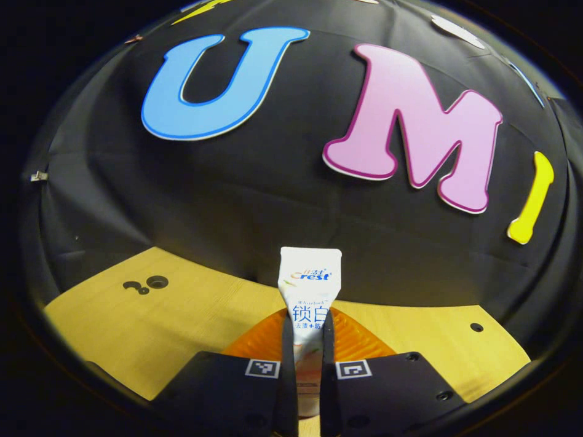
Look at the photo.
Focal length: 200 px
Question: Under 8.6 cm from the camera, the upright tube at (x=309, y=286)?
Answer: Nope

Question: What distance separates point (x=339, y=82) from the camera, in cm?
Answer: 23 cm

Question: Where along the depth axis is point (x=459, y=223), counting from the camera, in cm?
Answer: 28 cm

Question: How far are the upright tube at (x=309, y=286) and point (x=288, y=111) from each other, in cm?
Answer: 28 cm

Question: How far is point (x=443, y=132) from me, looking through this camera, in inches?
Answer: 9 in

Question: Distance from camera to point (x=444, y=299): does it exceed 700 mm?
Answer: Nope

